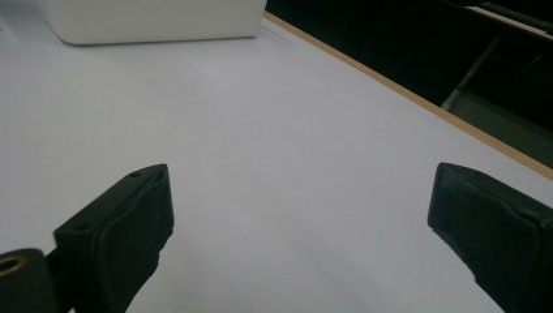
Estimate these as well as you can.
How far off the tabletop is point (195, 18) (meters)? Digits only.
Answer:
0.031
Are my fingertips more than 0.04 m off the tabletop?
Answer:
Yes.
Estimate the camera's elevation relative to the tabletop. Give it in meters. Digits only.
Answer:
0.152
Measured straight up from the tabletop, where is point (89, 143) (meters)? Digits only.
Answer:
0.000
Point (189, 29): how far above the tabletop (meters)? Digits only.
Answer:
0.018
